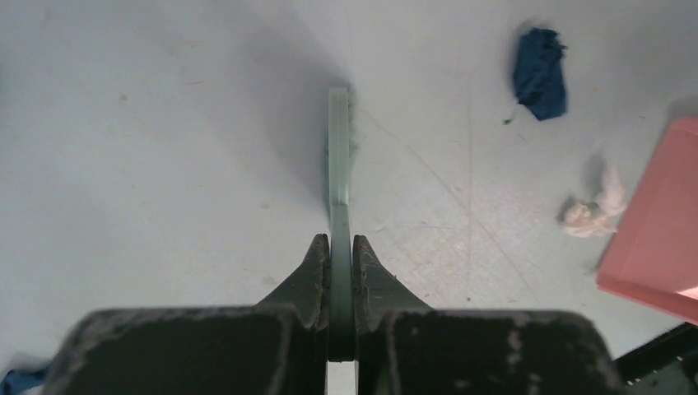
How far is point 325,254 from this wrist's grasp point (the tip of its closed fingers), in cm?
3.8

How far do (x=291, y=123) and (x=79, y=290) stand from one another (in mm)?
260

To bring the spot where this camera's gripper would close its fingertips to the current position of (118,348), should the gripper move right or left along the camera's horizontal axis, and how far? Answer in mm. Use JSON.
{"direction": "left", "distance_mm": 19}

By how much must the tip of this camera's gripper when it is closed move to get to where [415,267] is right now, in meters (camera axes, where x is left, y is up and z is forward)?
(-0.057, -0.041, 0.157)

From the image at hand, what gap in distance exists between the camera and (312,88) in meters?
0.263

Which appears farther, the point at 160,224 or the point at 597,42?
the point at 160,224

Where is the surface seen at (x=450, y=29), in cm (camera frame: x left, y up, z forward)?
(-7.0, 11.9, 24.6)

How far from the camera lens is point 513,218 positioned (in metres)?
0.289

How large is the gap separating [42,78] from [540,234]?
0.412 metres

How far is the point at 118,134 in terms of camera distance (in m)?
0.279

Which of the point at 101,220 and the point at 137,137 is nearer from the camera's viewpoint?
the point at 137,137

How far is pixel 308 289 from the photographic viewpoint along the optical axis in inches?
3.37

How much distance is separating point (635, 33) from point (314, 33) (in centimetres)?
22.3

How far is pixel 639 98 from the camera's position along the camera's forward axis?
0.256 meters

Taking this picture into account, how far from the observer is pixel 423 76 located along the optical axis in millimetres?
257

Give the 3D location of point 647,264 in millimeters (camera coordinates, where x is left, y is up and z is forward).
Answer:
(-252, -56, 297)

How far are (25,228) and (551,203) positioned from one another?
0.449 meters

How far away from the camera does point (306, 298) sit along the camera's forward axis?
80 millimetres

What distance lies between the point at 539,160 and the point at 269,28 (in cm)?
22.5

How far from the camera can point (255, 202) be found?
0.293 meters

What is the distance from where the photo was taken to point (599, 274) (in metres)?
0.302

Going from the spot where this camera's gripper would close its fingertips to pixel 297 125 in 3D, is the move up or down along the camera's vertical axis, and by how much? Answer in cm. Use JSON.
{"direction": "up", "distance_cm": 7.4}

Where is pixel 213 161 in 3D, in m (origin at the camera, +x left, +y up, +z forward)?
(0.110, 0.030, 0.283)

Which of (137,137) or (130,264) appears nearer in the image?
(137,137)

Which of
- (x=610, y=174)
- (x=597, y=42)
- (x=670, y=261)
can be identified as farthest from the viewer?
(x=670, y=261)

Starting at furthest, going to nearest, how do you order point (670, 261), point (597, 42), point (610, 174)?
point (670, 261) > point (610, 174) > point (597, 42)

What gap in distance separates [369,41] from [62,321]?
38.4cm
